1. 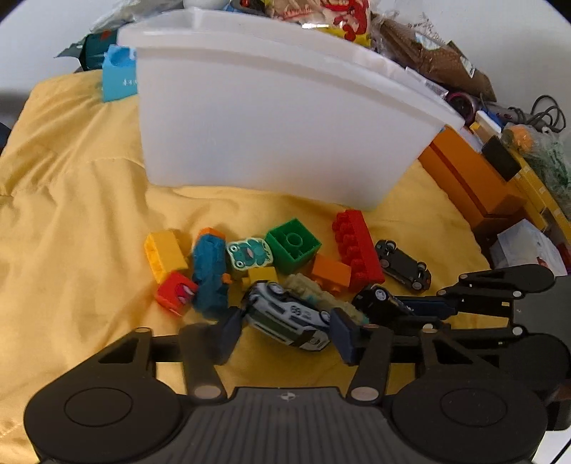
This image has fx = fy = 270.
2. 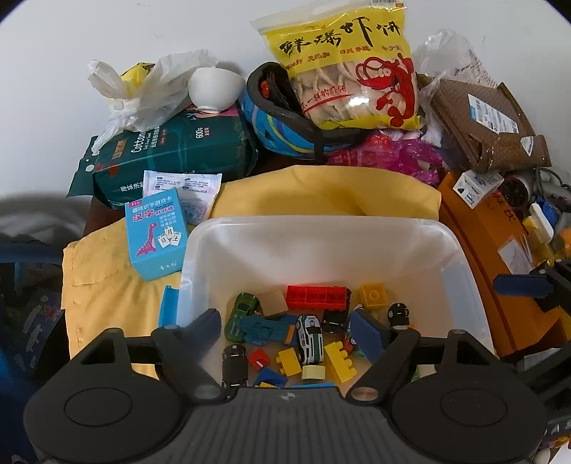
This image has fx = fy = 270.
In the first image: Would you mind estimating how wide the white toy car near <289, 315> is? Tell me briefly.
Roughly 29 mm.
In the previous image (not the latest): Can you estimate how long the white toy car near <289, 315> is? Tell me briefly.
It's 58 mm long.
